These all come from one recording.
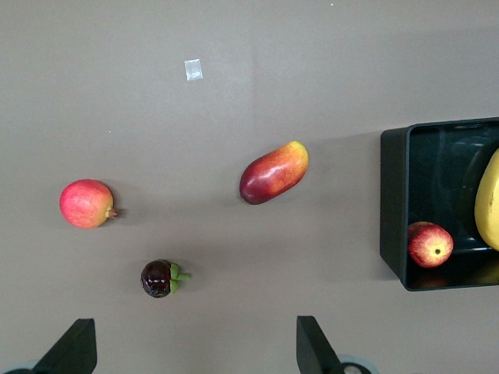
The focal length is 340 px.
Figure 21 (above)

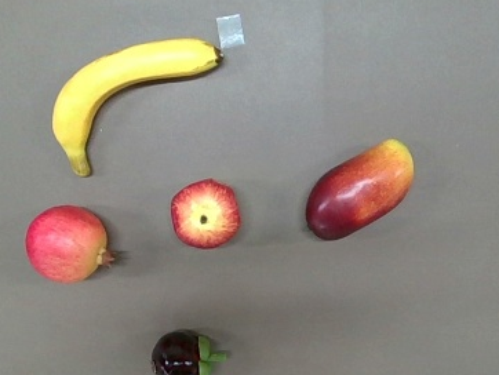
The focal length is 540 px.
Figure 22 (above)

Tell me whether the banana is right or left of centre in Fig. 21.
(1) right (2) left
1
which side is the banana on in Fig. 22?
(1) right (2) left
2
